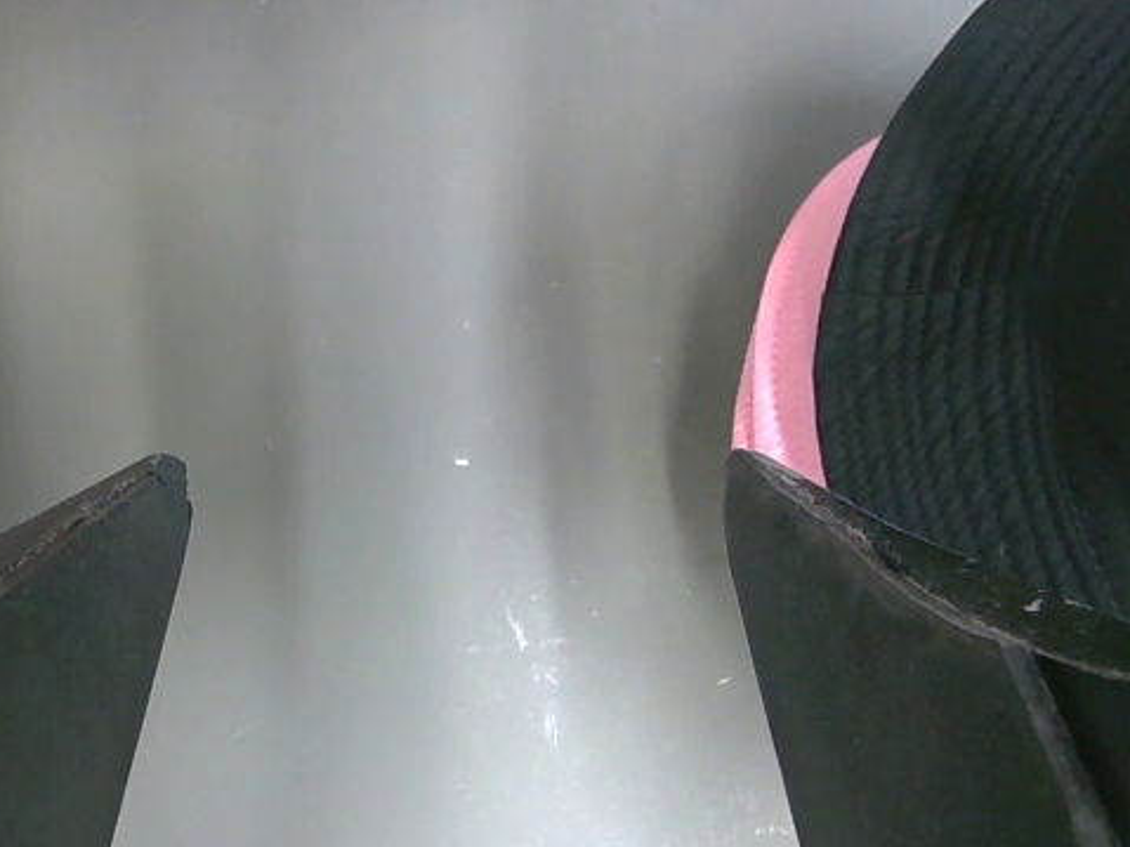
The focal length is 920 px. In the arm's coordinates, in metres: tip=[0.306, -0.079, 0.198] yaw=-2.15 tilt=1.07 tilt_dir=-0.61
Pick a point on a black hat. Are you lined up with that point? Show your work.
Black hat: at (1025, 286)
Where the gripper would land if lowered straight down: (426, 510)
Error right in the image ~ 0.127 m
Error up in the image ~ 0.044 m
Image right, in the arm's axes = (cos(yaw), sin(yaw)) = (cos(-2.15), sin(-2.15)) = (-0.547, -0.837)
Image up, in the arm's axes = (-sin(yaw), cos(yaw)) = (0.837, -0.547)
Move = error right * image right + error up * image up = 0.127 * (-0.547, -0.837) + 0.044 * (0.837, -0.547) = (-0.033, -0.130) m
Goal = tip + move = (0.306, -0.079) + (-0.033, -0.130) = (0.273, -0.209) m
Length of the move = sqrt((-0.033)**2 + (-0.130)**2) = 0.134 m
Lined up (within 0.02 m)? 0.134 >= 0.02, so no
